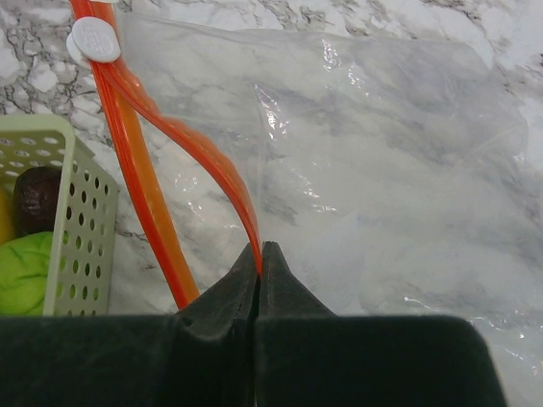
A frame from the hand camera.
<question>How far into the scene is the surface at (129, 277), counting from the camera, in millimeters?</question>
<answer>Depth: 282 mm.</answer>
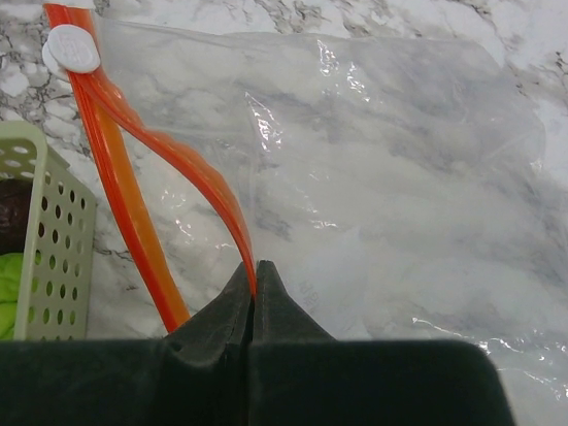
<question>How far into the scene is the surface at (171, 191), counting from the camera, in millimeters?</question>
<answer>Depth: 294 mm.</answer>
